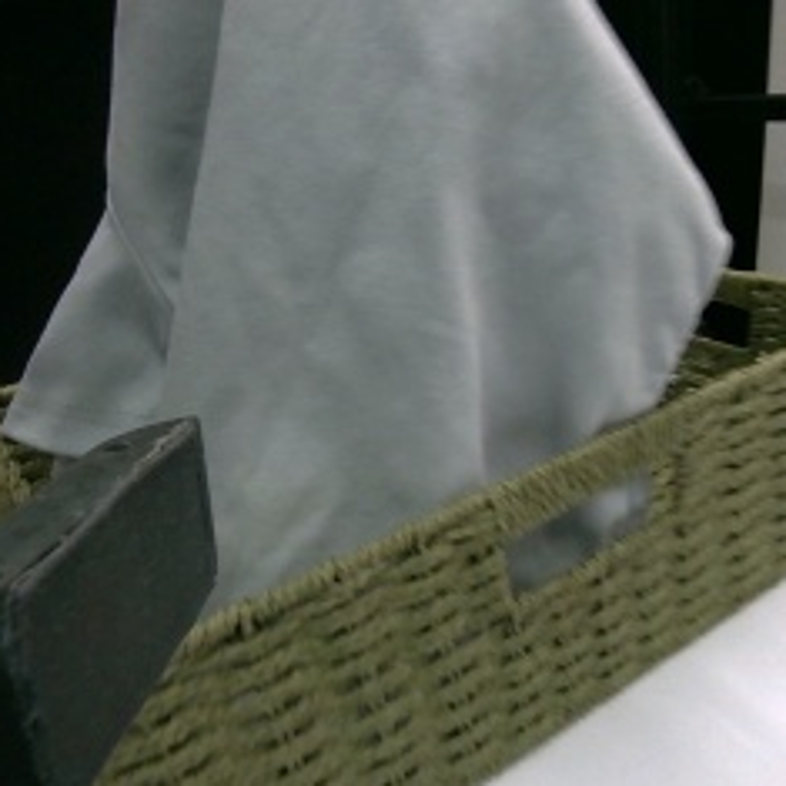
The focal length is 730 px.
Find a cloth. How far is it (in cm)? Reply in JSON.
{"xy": [396, 275], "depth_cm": 21.3}
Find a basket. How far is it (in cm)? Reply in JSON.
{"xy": [376, 680], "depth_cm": 22.6}
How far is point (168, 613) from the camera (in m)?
0.084
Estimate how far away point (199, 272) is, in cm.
21.0
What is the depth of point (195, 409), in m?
0.221
